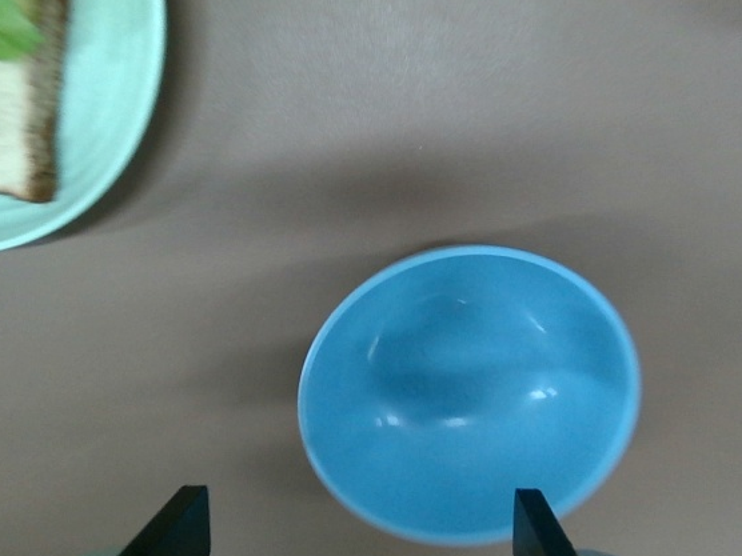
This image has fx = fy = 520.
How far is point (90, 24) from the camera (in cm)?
19.7
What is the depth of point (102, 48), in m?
0.200
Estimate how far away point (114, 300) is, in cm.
24.2
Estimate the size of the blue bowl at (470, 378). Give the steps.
Actual size ≈ 13.3 cm
Edge pixels: (299, 395), (638, 395)
Size in the image = 638 - 299 = 339 px
